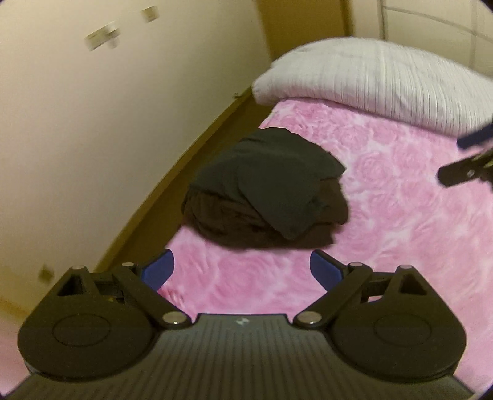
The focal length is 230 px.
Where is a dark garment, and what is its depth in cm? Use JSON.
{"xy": [271, 190], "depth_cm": 44.7}
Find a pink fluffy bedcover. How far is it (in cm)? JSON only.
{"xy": [404, 218], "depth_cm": 42.5}
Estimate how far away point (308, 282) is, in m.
0.396
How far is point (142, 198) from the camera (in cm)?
119.3
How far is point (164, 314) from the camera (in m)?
0.062
